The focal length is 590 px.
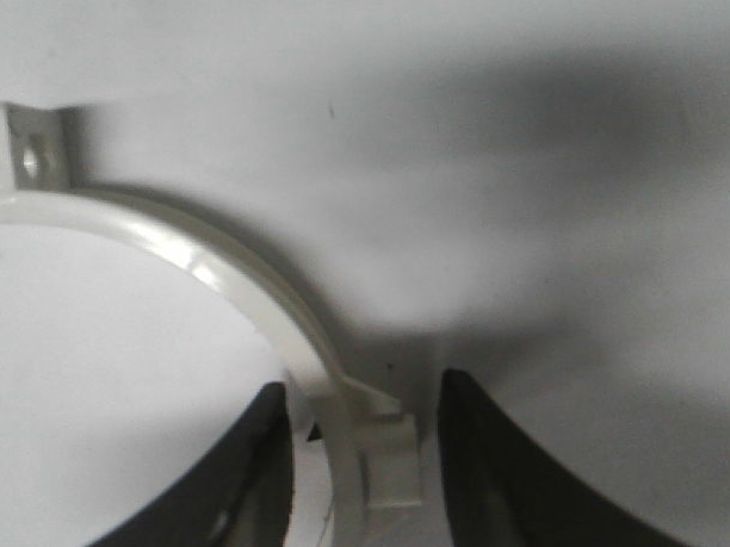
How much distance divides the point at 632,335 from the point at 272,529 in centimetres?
9.1

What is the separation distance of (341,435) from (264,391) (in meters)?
0.017

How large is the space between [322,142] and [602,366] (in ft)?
0.256

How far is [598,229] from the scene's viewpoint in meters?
0.126

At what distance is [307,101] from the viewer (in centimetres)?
12.0

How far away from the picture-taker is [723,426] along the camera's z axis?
134mm

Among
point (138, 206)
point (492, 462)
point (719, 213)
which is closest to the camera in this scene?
point (492, 462)

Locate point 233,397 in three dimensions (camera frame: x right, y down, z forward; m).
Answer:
(-0.029, 0.027, 0.129)

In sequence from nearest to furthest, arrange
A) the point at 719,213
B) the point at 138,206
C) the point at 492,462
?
1. the point at 492,462
2. the point at 138,206
3. the point at 719,213

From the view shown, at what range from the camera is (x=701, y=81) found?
122 millimetres

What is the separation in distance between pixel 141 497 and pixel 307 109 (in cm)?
9.2

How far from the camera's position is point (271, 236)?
0.123 m

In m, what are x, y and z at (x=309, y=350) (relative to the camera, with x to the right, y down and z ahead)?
(-0.010, 0.014, 0.107)

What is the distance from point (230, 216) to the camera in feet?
0.400

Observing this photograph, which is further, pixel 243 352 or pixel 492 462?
pixel 243 352

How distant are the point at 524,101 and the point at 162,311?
0.288ft

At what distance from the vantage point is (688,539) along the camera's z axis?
13.7 cm

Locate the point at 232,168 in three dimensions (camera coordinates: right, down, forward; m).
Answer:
(-0.027, -0.022, 0.121)

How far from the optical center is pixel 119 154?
11.9 cm

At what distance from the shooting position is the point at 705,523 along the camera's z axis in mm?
137

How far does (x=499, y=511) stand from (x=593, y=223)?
0.074 m

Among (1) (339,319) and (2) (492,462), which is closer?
(2) (492,462)
